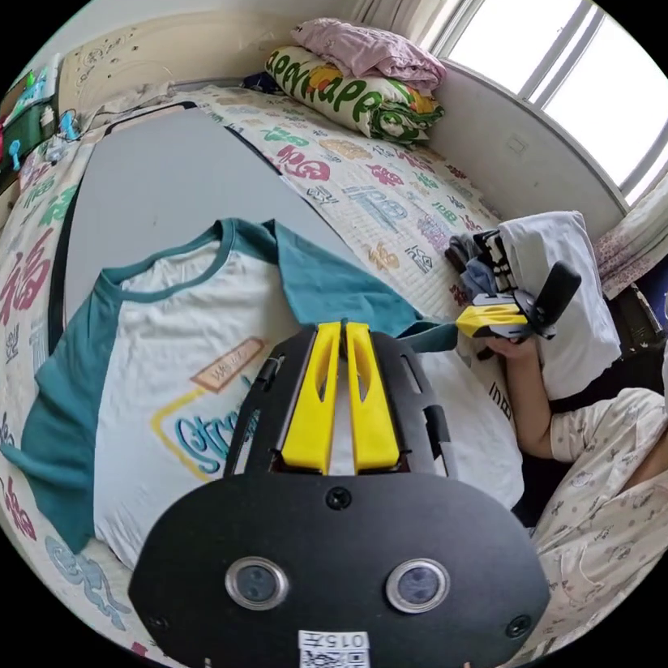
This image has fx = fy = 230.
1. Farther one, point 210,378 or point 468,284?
point 468,284
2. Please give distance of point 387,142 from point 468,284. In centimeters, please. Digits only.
128.6
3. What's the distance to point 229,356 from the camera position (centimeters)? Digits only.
33.9
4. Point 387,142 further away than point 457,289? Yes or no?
Yes.
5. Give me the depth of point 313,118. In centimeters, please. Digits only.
102.8
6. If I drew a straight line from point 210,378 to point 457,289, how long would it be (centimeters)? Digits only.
66.5
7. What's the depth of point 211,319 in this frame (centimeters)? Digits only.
35.1
